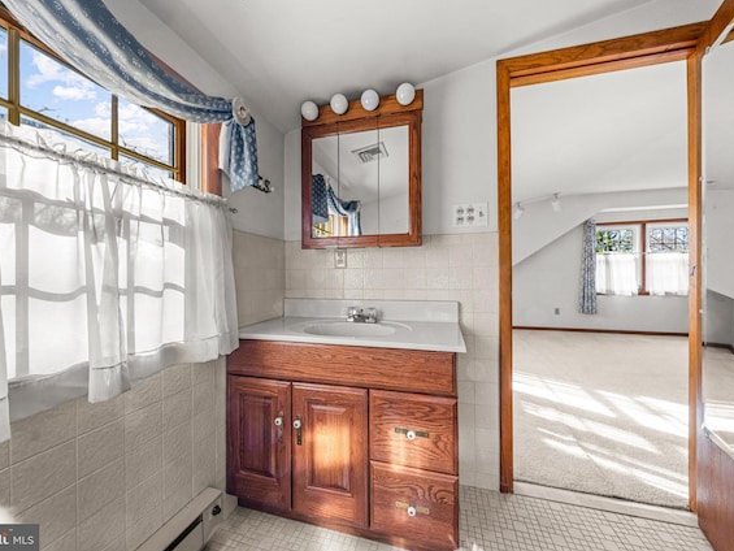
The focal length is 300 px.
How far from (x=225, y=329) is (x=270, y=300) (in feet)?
1.75

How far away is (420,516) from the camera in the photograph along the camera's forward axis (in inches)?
45.5

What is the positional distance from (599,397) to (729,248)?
201cm

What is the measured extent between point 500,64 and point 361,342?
1.60m

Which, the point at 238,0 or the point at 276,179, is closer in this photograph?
the point at 238,0

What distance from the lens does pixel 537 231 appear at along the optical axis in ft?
16.0

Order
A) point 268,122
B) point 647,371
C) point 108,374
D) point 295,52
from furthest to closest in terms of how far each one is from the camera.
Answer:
point 647,371, point 268,122, point 295,52, point 108,374

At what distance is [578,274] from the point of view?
16.7 ft

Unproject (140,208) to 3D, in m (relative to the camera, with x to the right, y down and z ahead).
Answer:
(-0.75, -0.22, 0.99)

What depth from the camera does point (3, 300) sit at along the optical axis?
672 millimetres

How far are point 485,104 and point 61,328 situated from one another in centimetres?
197

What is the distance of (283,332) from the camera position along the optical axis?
4.64 ft

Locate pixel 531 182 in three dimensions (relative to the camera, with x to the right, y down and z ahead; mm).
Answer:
(2085, -1175, 3825)

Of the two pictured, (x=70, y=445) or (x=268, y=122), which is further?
(x=268, y=122)

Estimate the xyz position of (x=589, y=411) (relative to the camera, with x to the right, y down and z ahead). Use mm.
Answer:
(1768, 1082, 2407)

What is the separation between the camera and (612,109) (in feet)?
7.67

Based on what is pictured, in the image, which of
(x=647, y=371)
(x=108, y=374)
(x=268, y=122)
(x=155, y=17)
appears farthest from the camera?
(x=647, y=371)

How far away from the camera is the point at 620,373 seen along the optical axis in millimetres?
3203

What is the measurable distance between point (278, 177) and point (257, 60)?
62 centimetres

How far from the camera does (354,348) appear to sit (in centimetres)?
125

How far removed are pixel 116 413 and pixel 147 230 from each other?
2.00 feet

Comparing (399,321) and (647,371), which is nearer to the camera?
(399,321)

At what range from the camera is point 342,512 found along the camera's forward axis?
4.08ft
